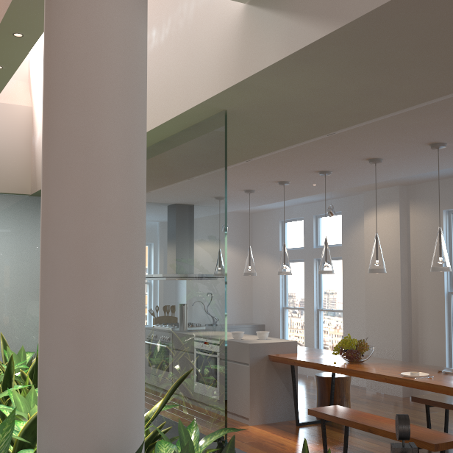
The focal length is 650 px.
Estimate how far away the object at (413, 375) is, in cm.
523.5
